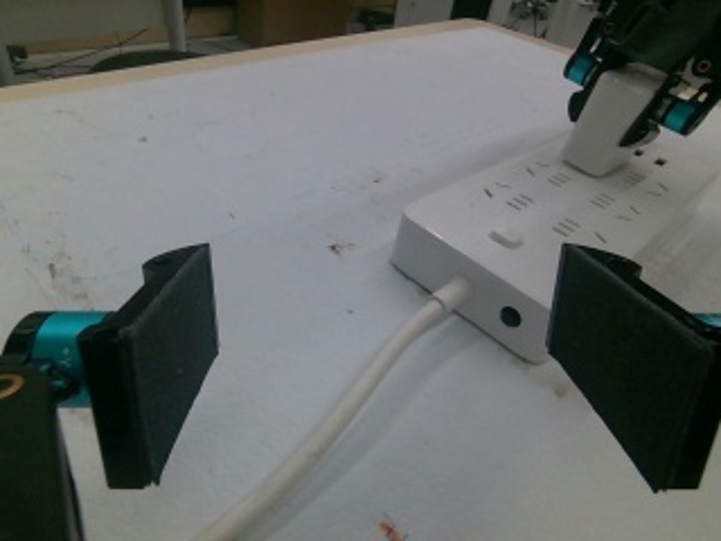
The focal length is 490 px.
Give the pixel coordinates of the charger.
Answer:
(607,129)

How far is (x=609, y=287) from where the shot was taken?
0.296 ft

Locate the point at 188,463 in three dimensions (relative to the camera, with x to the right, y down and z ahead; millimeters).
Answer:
(-55, 61, 152)

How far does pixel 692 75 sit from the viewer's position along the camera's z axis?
249 mm

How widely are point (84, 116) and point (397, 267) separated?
0.242 meters

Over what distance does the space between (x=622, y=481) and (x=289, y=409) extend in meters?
0.117

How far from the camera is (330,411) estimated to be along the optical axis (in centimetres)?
17.4

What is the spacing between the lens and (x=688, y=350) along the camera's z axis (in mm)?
71

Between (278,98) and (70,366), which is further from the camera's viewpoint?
(278,98)

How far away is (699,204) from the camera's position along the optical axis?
33.9 cm

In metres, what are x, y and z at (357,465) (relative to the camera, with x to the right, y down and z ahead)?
(-0.001, 0.064, 0.160)

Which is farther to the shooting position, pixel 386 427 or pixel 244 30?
pixel 244 30

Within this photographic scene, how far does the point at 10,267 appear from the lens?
0.205 metres

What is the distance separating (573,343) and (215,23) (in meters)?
2.833

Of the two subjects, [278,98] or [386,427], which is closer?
[386,427]

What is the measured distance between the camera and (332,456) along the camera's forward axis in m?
0.161

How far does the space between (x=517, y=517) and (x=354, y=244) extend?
5.61 inches

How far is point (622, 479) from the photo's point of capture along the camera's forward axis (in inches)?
6.71
